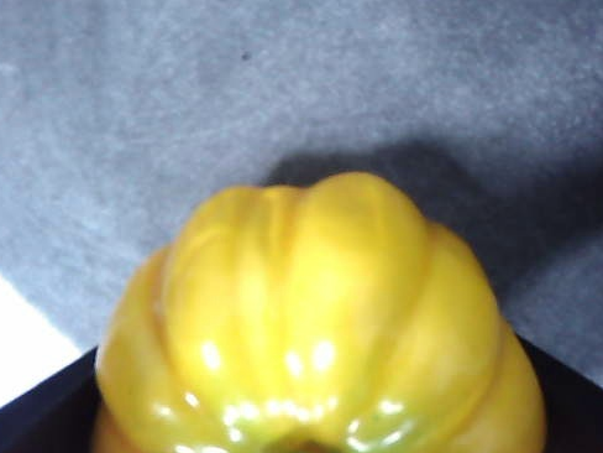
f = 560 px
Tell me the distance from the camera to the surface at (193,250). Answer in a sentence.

In this image, the depth of the surface at (193,250) is roughly 8.9 cm.

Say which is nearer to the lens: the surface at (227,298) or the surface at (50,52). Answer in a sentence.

When the surface at (227,298) and the surface at (50,52) are compared by distance to the camera, the closer is the surface at (227,298).

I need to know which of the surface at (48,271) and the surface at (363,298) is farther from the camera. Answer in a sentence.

Looking at the surface at (48,271) and the surface at (363,298), the one further back is the surface at (48,271).

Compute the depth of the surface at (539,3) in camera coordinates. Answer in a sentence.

From the lens, the surface at (539,3) is about 10.5 cm away.

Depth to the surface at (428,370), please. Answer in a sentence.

The z-distance from the camera to the surface at (428,370) is 8.1 cm.

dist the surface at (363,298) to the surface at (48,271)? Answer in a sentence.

A string stretched from the surface at (363,298) to the surface at (48,271) would measure 9.8 cm.

